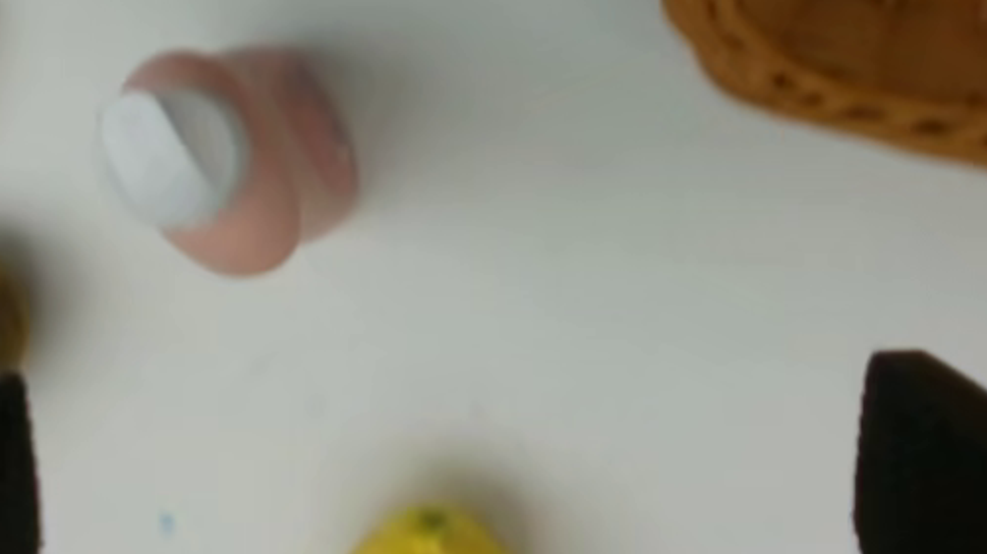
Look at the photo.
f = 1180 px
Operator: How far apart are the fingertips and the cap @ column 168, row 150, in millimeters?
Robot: Estimated at 119 mm.
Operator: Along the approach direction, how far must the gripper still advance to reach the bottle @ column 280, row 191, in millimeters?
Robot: 128 mm from the fingertips.
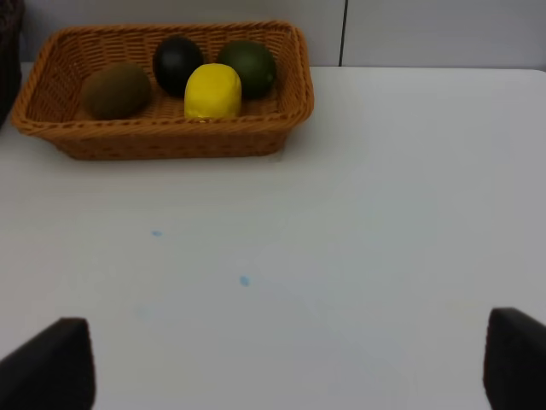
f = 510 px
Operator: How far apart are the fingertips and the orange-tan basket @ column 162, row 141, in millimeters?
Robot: Estimated at 414 mm.
